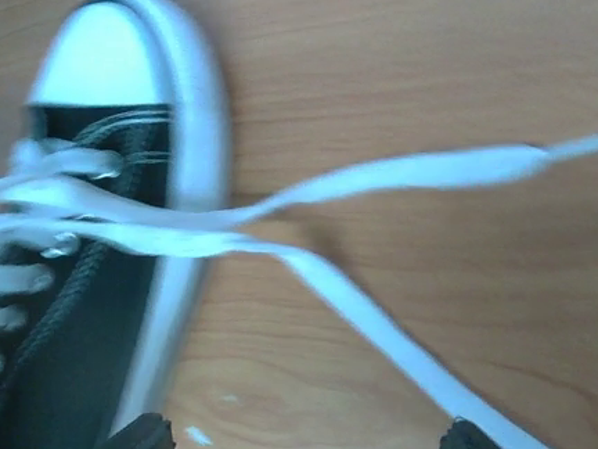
Next: the spot at pixel <56, 85> or the spot at pixel <594, 209>, which is closer to the camera?
It looks like the spot at pixel <594, 209> is nearer.
i need the depth for the spot at pixel <564, 172>
In meters, please. No need to be exact.
Estimated at 0.16 meters.
Where along the depth axis is the spot at pixel <539, 64>, counting from the camera (meters)? No need to be exact.
That's 0.17 meters.
depth from camera for the spot at pixel <31, 93>
In meters, please. No need to be exact.
0.29 meters.
How far away from the viewer does the spot at pixel <258, 225> sit (meters)? No need to be exact.
I'd estimate 0.20 meters.
